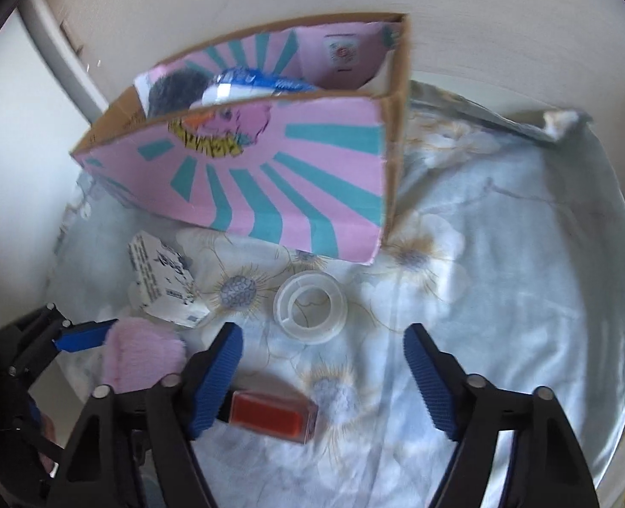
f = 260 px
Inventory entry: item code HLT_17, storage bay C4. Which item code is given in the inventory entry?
The item code in the entry is HLT_17.
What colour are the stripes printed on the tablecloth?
It has flowers, not stripes.
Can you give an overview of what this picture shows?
A black gripper with blue pads reaches over a pale blue floral cloth. An open pink and teal box with things inside stands at the back, and a white ring, a small printed white packet, a fuzzy pink item and a red item in a clear case lie in front of it.
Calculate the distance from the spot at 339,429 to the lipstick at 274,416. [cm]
around 3.7 centimeters
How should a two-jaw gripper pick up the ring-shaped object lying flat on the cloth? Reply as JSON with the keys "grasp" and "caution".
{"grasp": "close the jaws gently on opposite sides of the outer rim", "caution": "avoid pressing down hard or pinching up the cloth underneath"}
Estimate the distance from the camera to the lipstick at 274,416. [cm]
around 11.4 centimeters
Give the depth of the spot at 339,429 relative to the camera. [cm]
around 12.0 centimeters
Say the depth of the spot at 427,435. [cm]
around 10.7 centimeters
